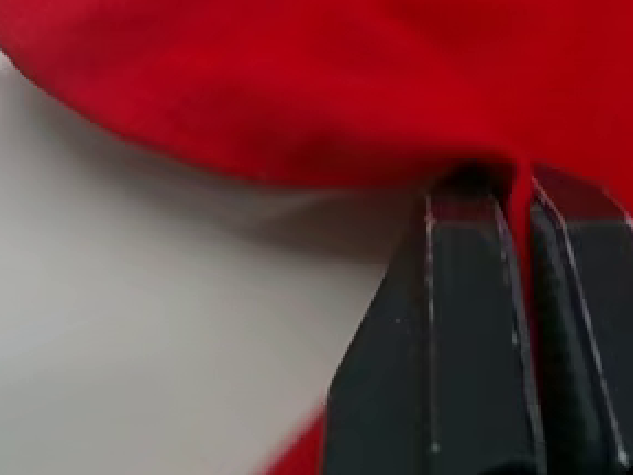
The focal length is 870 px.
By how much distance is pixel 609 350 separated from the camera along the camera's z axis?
63mm

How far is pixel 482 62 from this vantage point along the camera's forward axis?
10.0 centimetres

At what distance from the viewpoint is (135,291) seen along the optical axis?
0.109 m

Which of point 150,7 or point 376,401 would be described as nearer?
point 376,401

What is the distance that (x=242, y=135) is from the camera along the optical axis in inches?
3.97

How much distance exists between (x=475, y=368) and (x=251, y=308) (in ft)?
0.154

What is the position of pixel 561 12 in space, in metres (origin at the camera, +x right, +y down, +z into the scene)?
(0.031, -0.028, 0.104)

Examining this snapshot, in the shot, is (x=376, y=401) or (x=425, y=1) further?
(x=425, y=1)

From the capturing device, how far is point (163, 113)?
10.4cm

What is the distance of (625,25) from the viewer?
0.343ft

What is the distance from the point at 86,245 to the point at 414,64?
46mm

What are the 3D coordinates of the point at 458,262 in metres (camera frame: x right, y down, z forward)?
(0.011, 0.002, 0.069)

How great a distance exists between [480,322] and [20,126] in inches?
3.00

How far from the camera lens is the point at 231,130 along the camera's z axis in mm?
101

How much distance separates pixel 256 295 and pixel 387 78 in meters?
0.030

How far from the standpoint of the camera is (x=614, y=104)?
99 millimetres

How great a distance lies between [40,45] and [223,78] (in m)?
0.023

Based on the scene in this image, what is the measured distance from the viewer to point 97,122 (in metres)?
0.107

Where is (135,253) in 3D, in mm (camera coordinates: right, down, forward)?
(-22, 2, 110)

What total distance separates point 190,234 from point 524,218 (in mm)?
45
